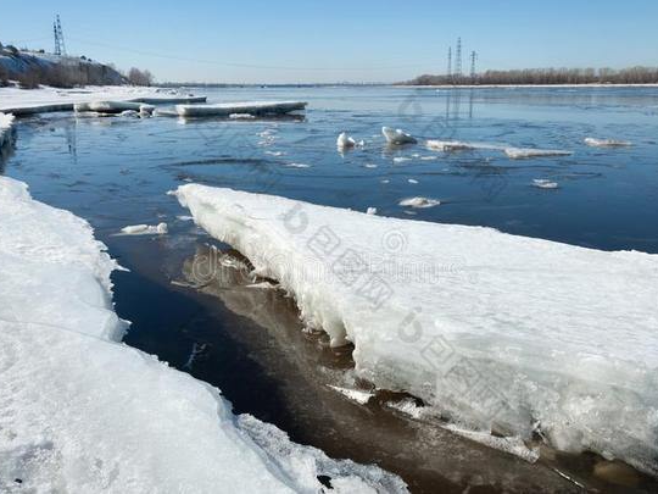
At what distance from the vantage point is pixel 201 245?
6318 millimetres

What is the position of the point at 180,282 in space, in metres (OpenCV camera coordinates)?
(-1.44, 0.34, 5.26)

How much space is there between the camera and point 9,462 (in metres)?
2.20

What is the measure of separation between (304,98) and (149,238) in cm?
5599

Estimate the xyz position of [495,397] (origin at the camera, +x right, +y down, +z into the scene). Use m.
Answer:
(0.91, 0.82, 2.91)

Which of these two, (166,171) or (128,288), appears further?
(166,171)

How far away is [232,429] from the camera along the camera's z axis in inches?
98.9

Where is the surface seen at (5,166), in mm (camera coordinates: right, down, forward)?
(-7342, -1826, 12272)

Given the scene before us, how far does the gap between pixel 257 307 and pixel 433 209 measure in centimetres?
397

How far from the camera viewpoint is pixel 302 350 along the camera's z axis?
395 cm

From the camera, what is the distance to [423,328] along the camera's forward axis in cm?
314

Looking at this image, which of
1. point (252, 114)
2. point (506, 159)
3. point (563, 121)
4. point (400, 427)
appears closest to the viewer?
point (400, 427)

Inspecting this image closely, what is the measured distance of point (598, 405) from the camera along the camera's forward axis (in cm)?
265

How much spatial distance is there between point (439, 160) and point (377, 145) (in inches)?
118

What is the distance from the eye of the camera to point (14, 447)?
89.9 inches

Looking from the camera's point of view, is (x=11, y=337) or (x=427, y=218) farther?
(x=427, y=218)

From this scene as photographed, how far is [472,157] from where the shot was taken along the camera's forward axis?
12494 mm

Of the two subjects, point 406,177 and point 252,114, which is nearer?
point 406,177

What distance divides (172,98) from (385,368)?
4165 centimetres

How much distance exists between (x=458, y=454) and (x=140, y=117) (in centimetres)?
2744

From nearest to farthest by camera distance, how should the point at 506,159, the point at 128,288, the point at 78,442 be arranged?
the point at 78,442
the point at 128,288
the point at 506,159

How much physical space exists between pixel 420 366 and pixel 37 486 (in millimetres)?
1964

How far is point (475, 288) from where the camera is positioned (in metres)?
3.72
